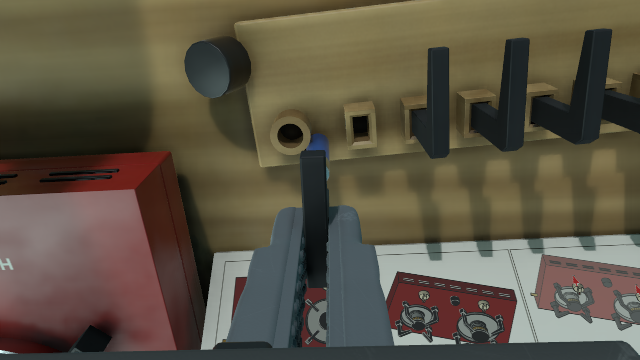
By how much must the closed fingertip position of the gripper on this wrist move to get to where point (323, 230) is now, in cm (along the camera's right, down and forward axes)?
(0.2, -0.2, -2.2)

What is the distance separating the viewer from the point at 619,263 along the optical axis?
29.1 centimetres

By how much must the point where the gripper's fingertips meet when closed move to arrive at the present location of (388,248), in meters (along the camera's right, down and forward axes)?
(0.050, 0.030, 0.145)

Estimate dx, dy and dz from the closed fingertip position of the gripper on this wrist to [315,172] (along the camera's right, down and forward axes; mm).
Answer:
(-1, -21, -29)

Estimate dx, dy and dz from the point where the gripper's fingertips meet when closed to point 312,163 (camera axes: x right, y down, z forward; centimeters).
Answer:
(-0.2, -2.4, -3.0)

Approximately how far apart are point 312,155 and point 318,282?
0.150ft

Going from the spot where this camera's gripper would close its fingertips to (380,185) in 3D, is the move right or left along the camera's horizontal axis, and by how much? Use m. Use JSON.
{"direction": "right", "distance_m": 0.042}

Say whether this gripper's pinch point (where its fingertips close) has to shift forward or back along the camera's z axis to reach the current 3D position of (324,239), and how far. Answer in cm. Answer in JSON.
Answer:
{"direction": "back", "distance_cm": 2.0}

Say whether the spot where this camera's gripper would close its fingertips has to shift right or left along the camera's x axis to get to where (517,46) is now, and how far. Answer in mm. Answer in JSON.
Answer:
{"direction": "right", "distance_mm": 85}

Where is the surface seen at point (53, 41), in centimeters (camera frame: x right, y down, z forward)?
(-16.1, -8.4, 26.0)

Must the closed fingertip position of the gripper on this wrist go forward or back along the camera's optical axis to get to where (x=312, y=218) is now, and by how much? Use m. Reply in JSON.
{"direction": "back", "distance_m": 0.023}

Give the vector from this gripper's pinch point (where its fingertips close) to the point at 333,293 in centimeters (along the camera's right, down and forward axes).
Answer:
(0.4, 1.0, -5.3)

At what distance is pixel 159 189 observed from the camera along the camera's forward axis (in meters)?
0.252

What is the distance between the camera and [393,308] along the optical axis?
0.927 feet

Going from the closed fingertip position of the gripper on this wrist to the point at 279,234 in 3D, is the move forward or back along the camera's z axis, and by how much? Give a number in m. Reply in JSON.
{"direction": "back", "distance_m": 0.023}

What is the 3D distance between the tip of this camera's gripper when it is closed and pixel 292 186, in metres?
0.136

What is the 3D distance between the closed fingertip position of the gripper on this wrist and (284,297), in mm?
56

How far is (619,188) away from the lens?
294mm
